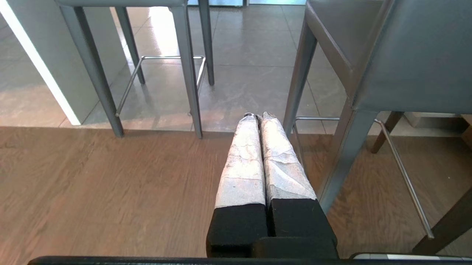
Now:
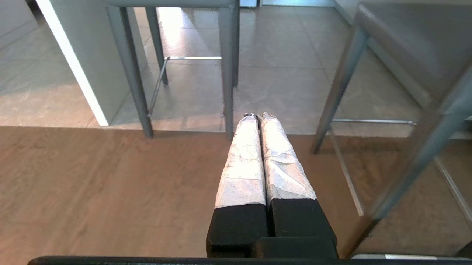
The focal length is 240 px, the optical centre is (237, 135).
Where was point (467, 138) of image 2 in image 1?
[439, 135]
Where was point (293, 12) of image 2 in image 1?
[279, 11]
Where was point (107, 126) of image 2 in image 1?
[79, 125]
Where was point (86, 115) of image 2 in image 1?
[60, 115]
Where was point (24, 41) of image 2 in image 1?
[6, 42]
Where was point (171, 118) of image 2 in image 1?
[143, 117]
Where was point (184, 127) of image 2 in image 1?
[156, 126]
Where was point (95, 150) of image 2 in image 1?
[65, 149]
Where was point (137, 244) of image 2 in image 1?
[95, 241]
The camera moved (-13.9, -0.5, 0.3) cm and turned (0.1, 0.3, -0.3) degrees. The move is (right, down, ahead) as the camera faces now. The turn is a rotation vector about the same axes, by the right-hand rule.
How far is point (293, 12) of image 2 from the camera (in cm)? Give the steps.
Same point in image 1: (279, 11)
Lens distortion: small
With the camera's turn undone = (279, 11) rotated by (-0.1, -0.3, 0.3) degrees = (278, 12)
Parallax in x = 278 - 293 = -15 px
Pixels from centre = 278 - 237 = 41 px
Depth = (focal length × move right - pixels from centre × move ahead) / parallax = (240 × (-13.9) - 41 × 0.3) / (-15) = (-3336 - 12.3) / (-15) = -3348.3 / (-15) = 223.2 cm
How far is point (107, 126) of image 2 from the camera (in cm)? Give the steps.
Same point in image 1: (79, 125)
Lens distortion: small
With the camera's turn undone = (79, 125) rotated by (-0.1, -0.3, 0.3) degrees = (77, 125)
Parallax in x = 77 - 107 = -30 px
Pixels from centre = 77 - 237 = -160 px
Depth = (focal length × move right - pixels from centre × move ahead) / parallax = (240 × (-13.9) - (-160) × 0.3) / (-30) = (-3336 - (-48)) / (-30) = -3288 / (-30) = 109.6 cm
